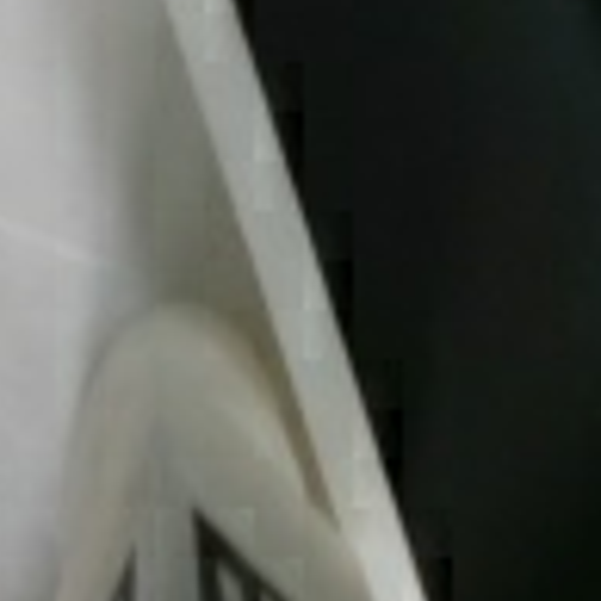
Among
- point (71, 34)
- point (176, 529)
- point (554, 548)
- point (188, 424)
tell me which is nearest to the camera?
point (176, 529)

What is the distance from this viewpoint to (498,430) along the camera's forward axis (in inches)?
6.15

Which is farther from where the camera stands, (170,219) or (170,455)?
(170,219)

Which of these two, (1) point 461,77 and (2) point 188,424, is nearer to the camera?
(2) point 188,424

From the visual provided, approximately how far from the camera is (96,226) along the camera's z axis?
14.0 centimetres

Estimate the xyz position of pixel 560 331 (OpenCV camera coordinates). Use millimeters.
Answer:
(39, 3, 155)

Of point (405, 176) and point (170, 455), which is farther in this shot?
point (405, 176)

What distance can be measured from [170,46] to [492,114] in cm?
4.7

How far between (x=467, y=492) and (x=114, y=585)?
0.247 ft

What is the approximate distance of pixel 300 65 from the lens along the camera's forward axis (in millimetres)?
142

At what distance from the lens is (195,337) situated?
135mm

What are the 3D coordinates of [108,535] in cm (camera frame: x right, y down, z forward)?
(-2.1, 1.5, 10.6)

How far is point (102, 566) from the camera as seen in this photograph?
0.342 feet

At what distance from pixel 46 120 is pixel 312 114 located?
3.8 centimetres

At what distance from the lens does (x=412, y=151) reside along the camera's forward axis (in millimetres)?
147

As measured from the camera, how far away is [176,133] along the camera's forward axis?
0.140m

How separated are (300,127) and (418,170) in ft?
0.059

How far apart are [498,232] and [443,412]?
1.7cm

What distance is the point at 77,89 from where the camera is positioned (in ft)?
0.447

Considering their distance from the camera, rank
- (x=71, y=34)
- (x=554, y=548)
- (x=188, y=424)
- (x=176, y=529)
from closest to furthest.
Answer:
(x=176, y=529) → (x=188, y=424) → (x=71, y=34) → (x=554, y=548)

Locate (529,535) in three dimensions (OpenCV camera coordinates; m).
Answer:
(0.035, 0.021, 0.160)

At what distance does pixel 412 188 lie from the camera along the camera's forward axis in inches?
5.83

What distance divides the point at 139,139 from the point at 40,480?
3.3 cm
